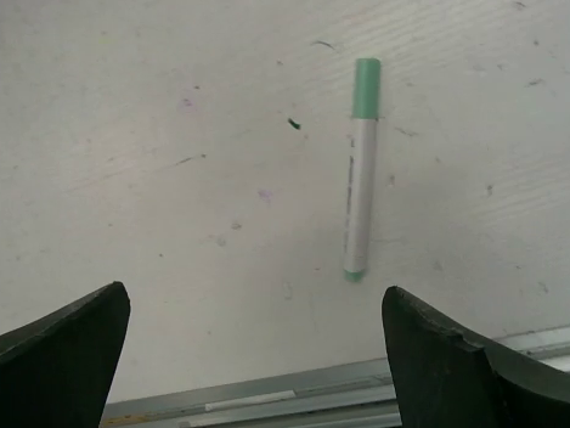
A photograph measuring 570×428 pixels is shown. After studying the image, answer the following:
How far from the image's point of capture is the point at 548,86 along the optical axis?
237 millimetres

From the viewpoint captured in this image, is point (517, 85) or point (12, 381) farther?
point (517, 85)

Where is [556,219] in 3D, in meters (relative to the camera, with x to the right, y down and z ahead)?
(0.140, 0.003, 0.248)

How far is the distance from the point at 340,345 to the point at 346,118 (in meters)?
0.140

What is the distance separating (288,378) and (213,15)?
232mm

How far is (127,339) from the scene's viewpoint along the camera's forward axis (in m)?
0.350

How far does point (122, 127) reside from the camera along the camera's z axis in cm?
31.2

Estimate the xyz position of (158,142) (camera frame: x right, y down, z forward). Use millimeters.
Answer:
(-81, -45, 306)

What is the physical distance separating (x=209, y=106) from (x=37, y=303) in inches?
8.59

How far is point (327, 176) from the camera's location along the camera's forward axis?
0.279 metres

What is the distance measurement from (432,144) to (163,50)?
167 millimetres

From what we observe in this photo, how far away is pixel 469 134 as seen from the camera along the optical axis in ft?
0.825

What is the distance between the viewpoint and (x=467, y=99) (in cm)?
24.9

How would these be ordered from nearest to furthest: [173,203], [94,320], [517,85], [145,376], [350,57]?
[94,320] → [517,85] → [350,57] → [173,203] → [145,376]

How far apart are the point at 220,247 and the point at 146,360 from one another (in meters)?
0.115

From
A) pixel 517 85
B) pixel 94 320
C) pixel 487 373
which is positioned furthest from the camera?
pixel 517 85

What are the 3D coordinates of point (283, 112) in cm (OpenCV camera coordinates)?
(-0.1, -5.8, 27.8)

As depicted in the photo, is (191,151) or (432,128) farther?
(191,151)

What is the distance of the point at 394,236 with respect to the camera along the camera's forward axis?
0.900 ft

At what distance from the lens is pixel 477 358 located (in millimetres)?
90

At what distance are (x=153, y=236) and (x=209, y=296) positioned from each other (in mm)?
56

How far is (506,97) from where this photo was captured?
243 mm

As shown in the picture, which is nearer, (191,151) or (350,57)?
(350,57)
